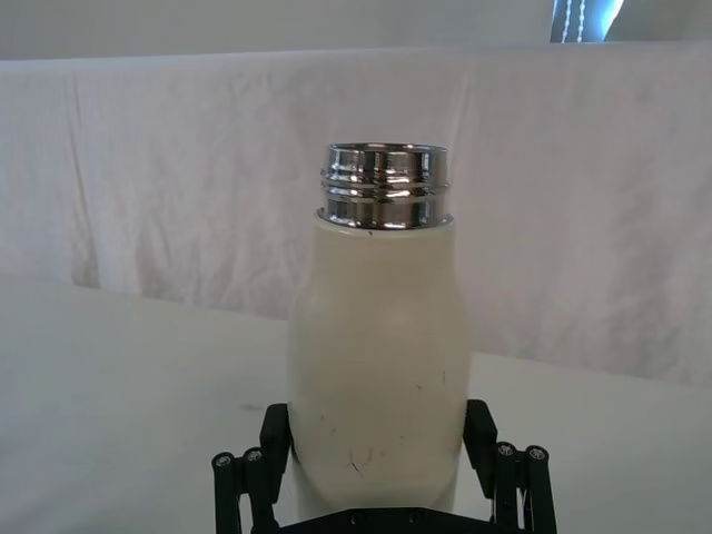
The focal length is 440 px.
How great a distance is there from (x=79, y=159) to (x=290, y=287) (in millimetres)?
367

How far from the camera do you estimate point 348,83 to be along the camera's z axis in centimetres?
47.9

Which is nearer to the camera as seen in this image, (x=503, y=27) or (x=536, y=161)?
(x=536, y=161)

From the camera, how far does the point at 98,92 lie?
58.6cm

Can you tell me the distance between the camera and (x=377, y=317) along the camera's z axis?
0.13 m

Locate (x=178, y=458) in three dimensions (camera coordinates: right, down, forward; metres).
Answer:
(-0.132, 0.135, 0.316)

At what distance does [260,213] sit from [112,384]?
262 millimetres

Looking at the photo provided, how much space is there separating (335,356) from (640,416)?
347 millimetres

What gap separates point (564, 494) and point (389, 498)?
0.20m

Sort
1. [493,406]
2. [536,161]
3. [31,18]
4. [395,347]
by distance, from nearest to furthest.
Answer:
1. [395,347]
2. [493,406]
3. [536,161]
4. [31,18]

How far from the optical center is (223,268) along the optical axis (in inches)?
23.94

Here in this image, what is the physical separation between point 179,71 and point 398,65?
0.917ft

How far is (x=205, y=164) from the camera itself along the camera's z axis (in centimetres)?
56.7

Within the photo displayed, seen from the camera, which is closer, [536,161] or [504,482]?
[504,482]

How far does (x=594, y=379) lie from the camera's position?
41.9 cm

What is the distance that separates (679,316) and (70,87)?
80.1cm

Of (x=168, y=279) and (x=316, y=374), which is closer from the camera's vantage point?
(x=316, y=374)

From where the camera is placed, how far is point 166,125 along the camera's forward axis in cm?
56.8

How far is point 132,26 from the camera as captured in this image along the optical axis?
2.683ft

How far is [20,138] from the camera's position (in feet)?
2.13

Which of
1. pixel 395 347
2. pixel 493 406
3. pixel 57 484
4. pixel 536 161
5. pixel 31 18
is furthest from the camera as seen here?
pixel 31 18

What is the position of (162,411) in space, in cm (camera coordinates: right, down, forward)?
(-16.6, 11.6, 36.7)

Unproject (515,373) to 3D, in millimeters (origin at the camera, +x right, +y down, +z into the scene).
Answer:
(153, 98, 431)
